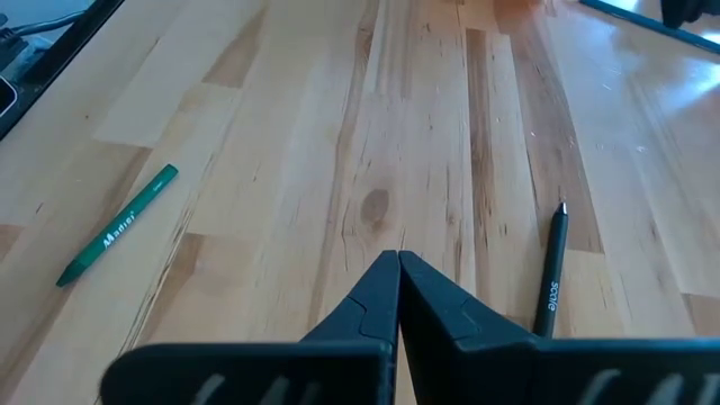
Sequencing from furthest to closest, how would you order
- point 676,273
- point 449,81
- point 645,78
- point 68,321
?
1. point 645,78
2. point 449,81
3. point 676,273
4. point 68,321

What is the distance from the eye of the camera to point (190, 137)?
252 mm

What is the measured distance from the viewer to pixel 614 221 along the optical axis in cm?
25.1

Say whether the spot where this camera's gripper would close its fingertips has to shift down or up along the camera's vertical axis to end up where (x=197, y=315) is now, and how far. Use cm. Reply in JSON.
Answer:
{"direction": "down", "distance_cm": 4.1}

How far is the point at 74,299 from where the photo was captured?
18.9 cm

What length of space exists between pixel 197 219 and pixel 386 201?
118mm

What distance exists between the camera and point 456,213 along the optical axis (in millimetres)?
241

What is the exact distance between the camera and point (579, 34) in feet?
1.214

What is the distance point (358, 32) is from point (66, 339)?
30.8cm

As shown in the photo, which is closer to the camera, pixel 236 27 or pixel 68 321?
pixel 68 321

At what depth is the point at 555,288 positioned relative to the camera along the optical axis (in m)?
0.213

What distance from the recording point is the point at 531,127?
291mm

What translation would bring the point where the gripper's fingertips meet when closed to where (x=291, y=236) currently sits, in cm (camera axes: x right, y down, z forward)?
(-5.6, 0.2, 11.2)

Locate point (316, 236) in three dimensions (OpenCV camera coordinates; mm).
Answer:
(-30, 21, 222)

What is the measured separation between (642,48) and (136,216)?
473 mm

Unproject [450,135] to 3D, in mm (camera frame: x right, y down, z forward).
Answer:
(64, -51, 278)

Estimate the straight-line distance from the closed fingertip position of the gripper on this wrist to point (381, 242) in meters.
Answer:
0.116

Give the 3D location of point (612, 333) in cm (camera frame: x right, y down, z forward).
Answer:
(14.1, 7.6, 20.8)

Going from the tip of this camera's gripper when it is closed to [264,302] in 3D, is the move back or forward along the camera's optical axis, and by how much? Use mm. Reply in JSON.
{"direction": "forward", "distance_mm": 90}

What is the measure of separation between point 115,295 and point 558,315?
0.809ft

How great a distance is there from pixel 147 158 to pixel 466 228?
21.4 cm

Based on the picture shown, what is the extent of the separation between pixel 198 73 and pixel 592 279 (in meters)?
0.317

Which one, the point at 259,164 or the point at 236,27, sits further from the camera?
the point at 236,27

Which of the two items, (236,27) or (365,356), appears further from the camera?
(236,27)

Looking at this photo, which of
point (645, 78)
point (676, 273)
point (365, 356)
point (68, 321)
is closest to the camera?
point (365, 356)

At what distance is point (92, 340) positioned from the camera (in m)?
0.180

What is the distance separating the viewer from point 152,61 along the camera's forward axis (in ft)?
0.947
